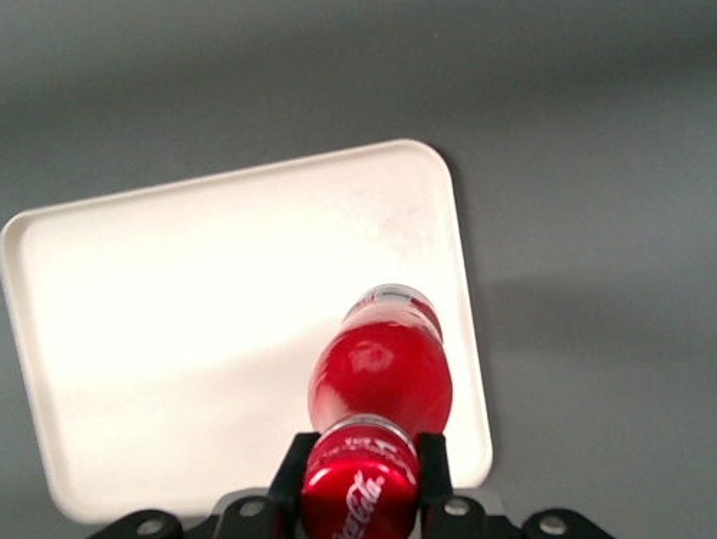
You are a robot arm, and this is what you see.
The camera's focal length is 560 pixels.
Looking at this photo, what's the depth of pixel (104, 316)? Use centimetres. 46.4 cm
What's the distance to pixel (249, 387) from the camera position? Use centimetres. 44.6 cm
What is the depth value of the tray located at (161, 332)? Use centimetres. 45.6 cm
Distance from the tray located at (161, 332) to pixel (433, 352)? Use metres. 0.331 m
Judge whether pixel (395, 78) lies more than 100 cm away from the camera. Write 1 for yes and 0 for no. 0
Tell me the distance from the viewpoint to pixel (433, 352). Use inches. 7.1 in
